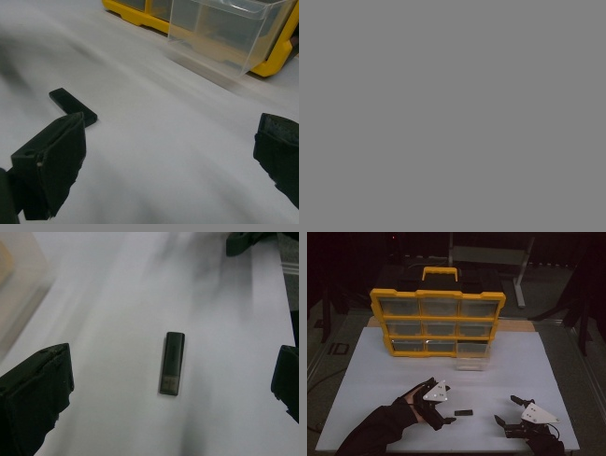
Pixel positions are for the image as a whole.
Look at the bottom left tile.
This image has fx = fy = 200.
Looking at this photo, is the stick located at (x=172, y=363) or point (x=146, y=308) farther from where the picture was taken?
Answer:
Point (x=146, y=308)
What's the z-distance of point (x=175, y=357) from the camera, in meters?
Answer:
0.188 meters
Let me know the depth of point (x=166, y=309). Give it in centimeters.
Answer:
22.7 centimeters
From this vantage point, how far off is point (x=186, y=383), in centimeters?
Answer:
18.2 centimeters
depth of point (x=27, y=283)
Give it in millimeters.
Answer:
266 millimeters
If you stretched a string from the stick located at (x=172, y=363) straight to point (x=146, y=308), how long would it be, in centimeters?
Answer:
7.7 centimeters
